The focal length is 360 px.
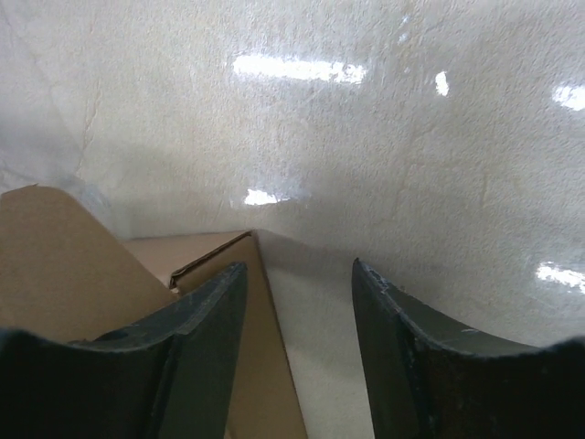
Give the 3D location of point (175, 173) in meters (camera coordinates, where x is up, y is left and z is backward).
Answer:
(0.026, 0.063, -0.180)

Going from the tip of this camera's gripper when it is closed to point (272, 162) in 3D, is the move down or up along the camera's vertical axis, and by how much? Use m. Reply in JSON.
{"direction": "up", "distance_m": 0.045}

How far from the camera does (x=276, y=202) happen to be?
0.160 m

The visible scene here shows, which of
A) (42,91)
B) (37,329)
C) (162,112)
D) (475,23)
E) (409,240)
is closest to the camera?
(37,329)

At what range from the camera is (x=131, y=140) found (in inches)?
7.34

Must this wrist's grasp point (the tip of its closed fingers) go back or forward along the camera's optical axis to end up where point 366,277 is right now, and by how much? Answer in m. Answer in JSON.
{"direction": "back", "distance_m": 0.029}

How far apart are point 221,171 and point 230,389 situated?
0.094 metres

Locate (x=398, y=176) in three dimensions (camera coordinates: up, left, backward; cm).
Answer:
(1.8, -3.7, -13.3)

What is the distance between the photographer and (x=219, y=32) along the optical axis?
14.6cm

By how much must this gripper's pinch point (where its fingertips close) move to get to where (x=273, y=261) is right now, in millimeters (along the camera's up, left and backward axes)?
(1, 11, -21)

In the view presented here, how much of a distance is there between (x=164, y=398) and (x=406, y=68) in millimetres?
118

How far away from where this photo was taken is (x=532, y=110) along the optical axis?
4.29 inches

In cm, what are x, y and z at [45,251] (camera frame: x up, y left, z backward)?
(-0.7, 6.3, -8.8)

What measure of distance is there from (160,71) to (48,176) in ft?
0.400

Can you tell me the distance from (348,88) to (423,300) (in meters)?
0.087

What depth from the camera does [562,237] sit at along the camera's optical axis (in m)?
0.116

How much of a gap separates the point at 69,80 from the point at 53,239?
145mm

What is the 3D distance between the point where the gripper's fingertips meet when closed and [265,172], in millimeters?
44

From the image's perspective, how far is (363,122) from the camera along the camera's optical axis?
0.132 metres

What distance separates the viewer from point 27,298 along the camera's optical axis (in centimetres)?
8.3

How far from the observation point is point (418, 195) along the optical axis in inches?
5.19

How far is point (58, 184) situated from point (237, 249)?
14.7 cm

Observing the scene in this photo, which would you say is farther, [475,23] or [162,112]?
[162,112]

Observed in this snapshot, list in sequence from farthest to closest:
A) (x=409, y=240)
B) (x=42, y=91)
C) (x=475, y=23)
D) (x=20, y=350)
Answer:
(x=42, y=91) > (x=409, y=240) > (x=475, y=23) > (x=20, y=350)

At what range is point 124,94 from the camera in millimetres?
179

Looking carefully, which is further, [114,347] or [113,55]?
[113,55]

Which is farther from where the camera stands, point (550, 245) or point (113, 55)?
point (113, 55)
